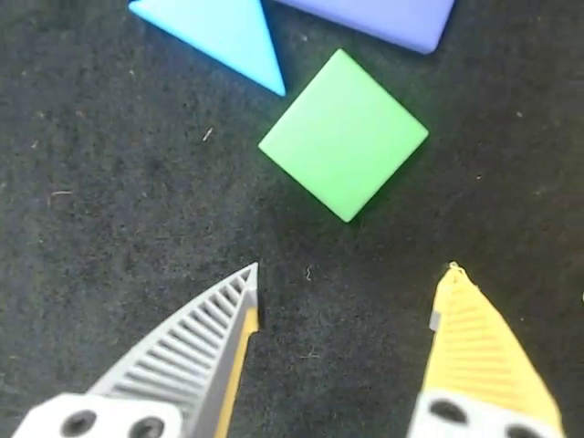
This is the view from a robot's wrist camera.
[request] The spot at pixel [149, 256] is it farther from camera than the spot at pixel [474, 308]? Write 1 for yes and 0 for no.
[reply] 1
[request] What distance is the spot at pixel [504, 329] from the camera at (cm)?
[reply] 9.7
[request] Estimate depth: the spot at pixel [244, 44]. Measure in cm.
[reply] 11.2
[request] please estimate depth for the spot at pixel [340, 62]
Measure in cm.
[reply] 11.3
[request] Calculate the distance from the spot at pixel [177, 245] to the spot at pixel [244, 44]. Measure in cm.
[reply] 6.5
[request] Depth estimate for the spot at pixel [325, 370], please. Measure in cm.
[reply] 14.6
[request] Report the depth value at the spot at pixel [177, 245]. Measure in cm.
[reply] 13.5
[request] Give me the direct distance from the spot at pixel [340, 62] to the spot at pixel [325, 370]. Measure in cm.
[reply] 10.2
